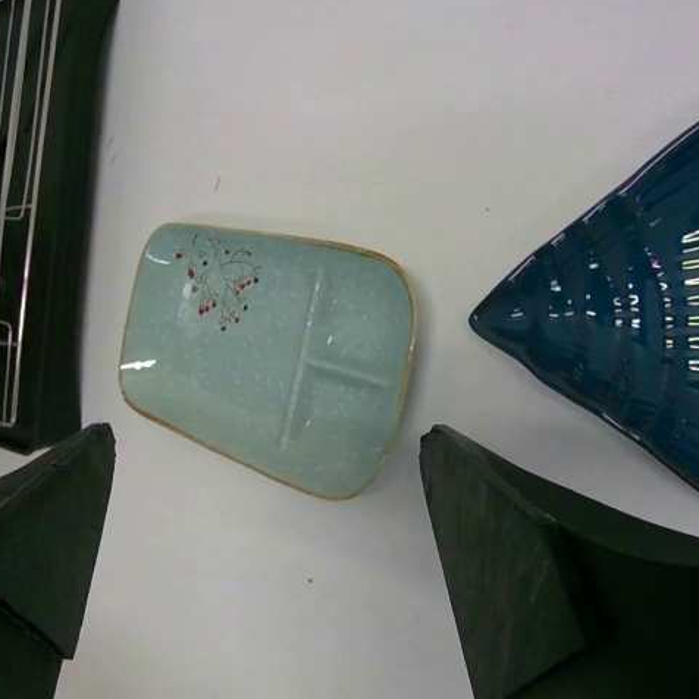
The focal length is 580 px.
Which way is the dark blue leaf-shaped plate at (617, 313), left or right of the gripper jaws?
right

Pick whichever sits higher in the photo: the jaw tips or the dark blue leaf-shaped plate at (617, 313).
the dark blue leaf-shaped plate at (617, 313)

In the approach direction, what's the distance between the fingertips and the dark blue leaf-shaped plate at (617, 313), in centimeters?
8.4

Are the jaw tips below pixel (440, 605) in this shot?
no

